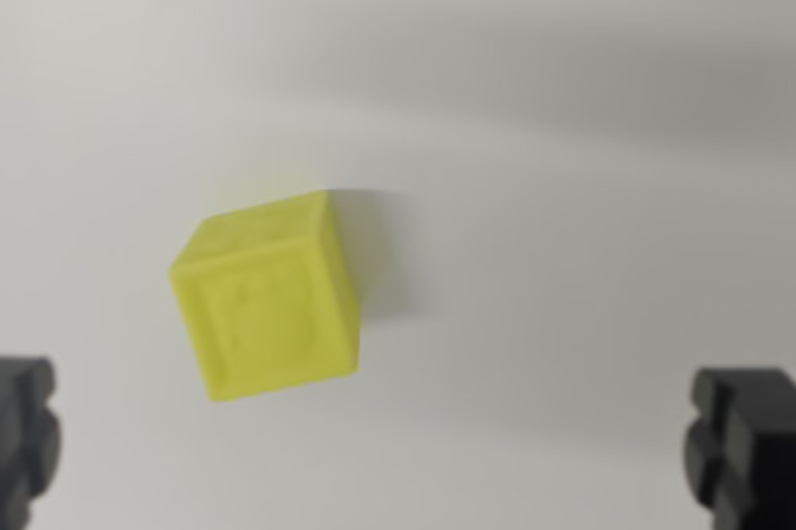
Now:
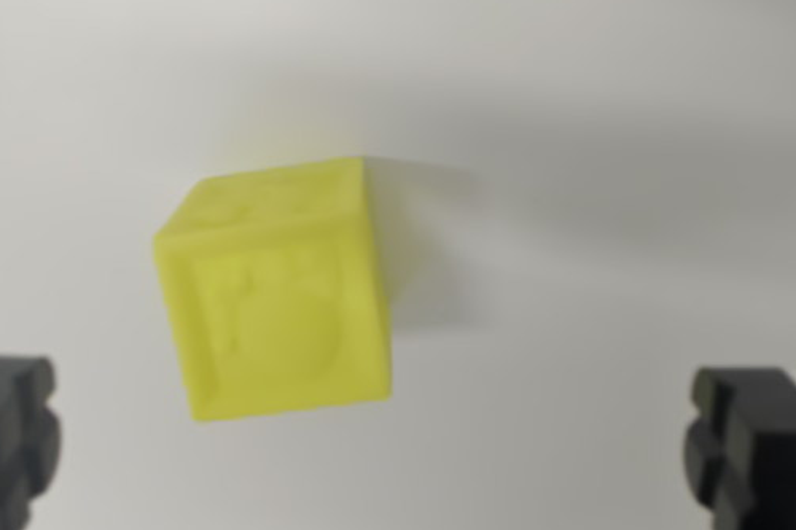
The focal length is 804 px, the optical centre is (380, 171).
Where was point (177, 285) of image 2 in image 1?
[190, 301]
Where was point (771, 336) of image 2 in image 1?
[665, 305]
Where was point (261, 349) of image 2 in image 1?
[257, 344]
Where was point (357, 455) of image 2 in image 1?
[347, 426]
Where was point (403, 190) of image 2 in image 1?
[362, 213]
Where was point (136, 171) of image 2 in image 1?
[153, 215]
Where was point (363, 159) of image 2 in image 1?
[328, 192]
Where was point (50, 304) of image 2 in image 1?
[96, 324]
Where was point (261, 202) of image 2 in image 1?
[249, 234]
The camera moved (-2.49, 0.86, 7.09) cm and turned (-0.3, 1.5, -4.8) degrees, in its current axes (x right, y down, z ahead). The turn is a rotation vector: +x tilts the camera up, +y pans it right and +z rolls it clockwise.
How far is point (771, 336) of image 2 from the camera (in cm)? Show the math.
Match in image 1: (665, 305)
Lens distortion: small
With the camera's turn undone = (665, 305) rotated by (0.3, -1.5, 4.8) degrees = (629, 322)
Disparity in x = 629 - 771 = -142 px
Pixels from centre = 629 - 380 = 249 px
Depth = (focal length · move right - pixels from centre · move ahead) / disparity = (804 · (-2.49) - 249 · 7.09) / (-142) = (-2001.96 - 1765.41) / (-142) = -3767.37 / (-142) = 26.5 cm
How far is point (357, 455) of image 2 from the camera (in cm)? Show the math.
Match in image 1: (347, 426)
Lens distortion: small
With the camera's turn undone = (347, 426) rotated by (0.3, -1.5, 4.8) degrees = (305, 417)
Disparity in x = 305 - 357 = -52 px
Pixels from centre = 305 - 380 = -75 px
Depth = (focal length · move right - pixels from centre · move ahead) / disparity = (804 · (-2.49) - (-75) · 7.09) / (-52) = (-2001.96 - (-531.75)) / (-52) = -1470.21 / (-52) = 28.3 cm
